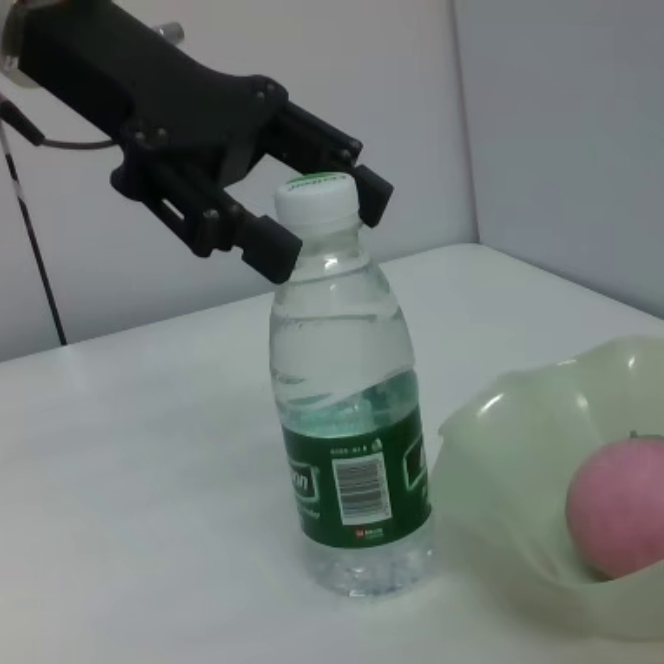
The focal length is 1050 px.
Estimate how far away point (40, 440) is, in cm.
66.0
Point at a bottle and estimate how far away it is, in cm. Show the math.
Position in the image: (341, 343)
Endpoints: (320, 174), (370, 595)
Size in the image = √((370 − 320)² + (595 − 174)²) = 424 px
Actual size ≈ 18.0 cm
Depth = focal length × actual size / size in the image = 1050 × 18.0 / 424 = 44.6 cm
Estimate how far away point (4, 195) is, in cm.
78.7
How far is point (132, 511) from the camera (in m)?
0.56
